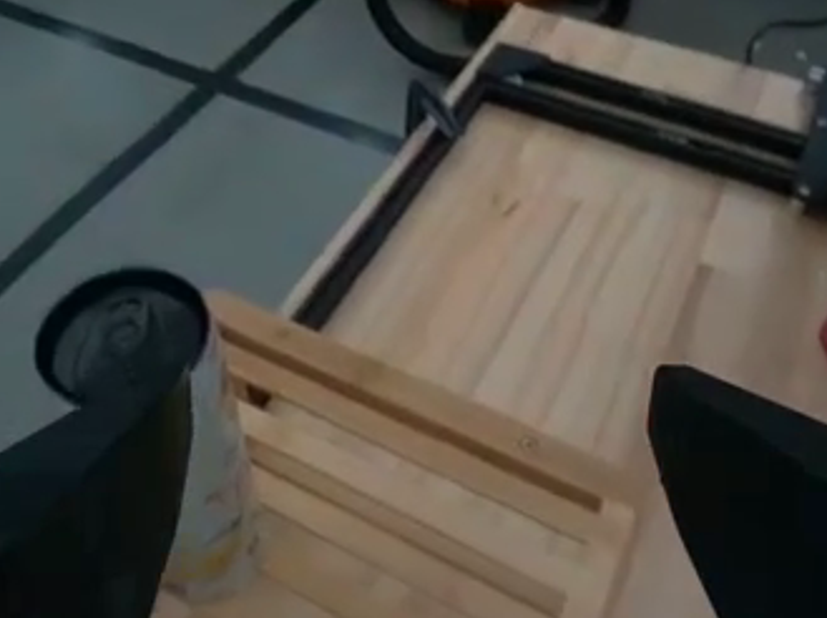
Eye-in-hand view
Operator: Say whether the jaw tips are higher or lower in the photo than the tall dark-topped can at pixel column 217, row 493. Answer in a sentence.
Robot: In the photo, the jaw tips appear higher than the tall dark-topped can at pixel column 217, row 493.
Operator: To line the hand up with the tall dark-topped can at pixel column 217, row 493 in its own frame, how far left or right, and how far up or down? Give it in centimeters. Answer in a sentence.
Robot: The sideways and vertical offset from the gripper's axis to the tall dark-topped can at pixel column 217, row 493 is 6.4 cm left and 12.0 cm down.
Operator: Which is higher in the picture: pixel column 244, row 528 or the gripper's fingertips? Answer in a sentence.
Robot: In the picture, the gripper's fingertips appear higher than pixel column 244, row 528.
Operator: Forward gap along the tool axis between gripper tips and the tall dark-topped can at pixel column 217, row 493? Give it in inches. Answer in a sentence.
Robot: Only counting the approach direction, the tall dark-topped can at pixel column 217, row 493 is forward of the fingertip plane by 5.9 in.
